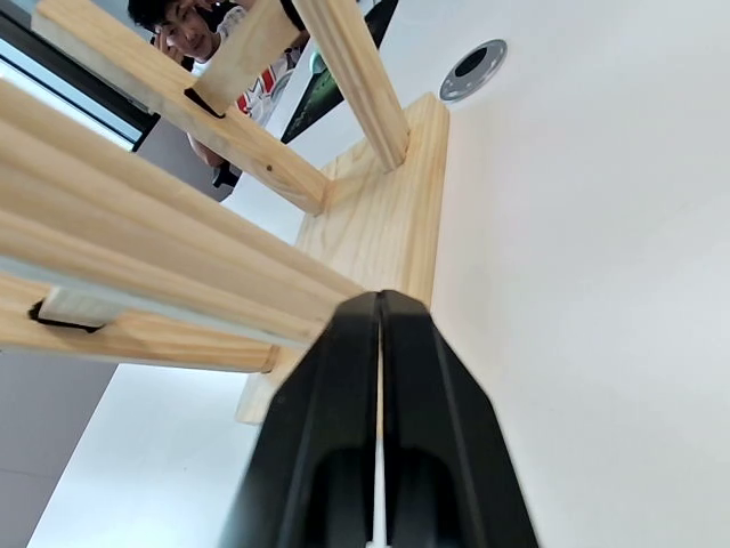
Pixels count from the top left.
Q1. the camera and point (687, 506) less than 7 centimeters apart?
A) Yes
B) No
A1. B

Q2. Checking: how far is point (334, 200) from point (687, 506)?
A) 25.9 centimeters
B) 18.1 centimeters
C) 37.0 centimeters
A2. A

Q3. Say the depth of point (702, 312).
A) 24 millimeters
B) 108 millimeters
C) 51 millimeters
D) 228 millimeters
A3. B

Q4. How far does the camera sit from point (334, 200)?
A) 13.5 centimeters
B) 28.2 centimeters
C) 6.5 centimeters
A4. B

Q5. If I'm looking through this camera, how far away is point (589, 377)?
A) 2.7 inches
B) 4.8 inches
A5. B

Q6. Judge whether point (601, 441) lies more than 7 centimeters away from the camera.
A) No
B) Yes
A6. B

